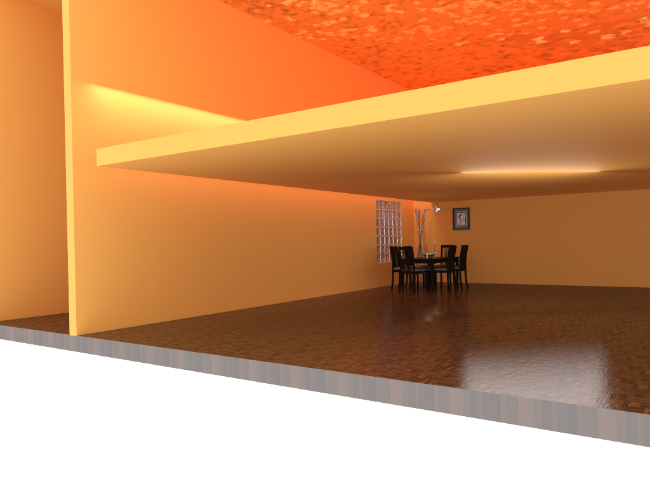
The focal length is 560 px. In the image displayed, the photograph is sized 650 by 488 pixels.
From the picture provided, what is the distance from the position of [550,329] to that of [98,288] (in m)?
4.71

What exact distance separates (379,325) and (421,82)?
23.8 ft

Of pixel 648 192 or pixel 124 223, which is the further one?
pixel 648 192

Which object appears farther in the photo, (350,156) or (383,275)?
(383,275)

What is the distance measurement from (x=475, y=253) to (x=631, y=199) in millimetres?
3008

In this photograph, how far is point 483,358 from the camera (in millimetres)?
4307

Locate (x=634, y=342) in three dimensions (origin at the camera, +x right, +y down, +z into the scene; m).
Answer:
(2.66, 0.84, 4.85)

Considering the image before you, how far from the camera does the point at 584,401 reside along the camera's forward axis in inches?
123

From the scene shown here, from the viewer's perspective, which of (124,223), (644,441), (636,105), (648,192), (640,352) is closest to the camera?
(644,441)

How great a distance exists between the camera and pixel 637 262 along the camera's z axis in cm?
993

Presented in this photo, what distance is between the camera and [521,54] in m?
10.1

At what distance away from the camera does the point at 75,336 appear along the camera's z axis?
230 inches

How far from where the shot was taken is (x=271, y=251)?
8407mm

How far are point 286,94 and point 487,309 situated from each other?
443 centimetres

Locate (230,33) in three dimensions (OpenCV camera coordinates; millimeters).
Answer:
(-1298, -2889, 7753)

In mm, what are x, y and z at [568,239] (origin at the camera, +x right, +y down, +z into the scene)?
(4574, -78, 10576)

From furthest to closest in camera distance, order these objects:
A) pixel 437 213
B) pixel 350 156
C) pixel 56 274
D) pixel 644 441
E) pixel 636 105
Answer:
1. pixel 437 213
2. pixel 56 274
3. pixel 350 156
4. pixel 636 105
5. pixel 644 441

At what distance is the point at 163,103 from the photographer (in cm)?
679

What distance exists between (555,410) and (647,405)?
18.6 inches

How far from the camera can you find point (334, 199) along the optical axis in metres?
9.82

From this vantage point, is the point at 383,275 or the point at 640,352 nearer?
the point at 640,352

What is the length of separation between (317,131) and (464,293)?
19.8 feet

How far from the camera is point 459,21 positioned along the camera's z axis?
27.8 ft
